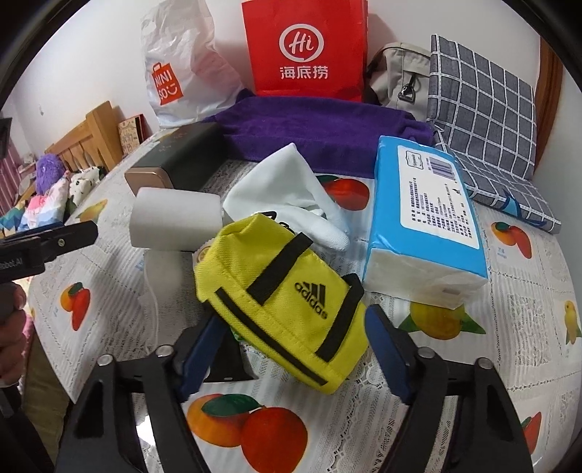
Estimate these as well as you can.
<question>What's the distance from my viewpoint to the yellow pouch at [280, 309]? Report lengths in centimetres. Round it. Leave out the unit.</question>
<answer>11</answer>
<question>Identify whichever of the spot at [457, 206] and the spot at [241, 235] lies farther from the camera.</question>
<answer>spot at [457, 206]</answer>
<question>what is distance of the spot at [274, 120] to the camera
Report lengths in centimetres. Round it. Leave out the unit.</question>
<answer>37</answer>
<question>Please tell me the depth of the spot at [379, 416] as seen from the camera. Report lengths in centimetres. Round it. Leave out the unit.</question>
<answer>11</answer>
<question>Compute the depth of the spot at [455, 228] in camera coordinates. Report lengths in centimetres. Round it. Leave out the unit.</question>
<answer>13</answer>
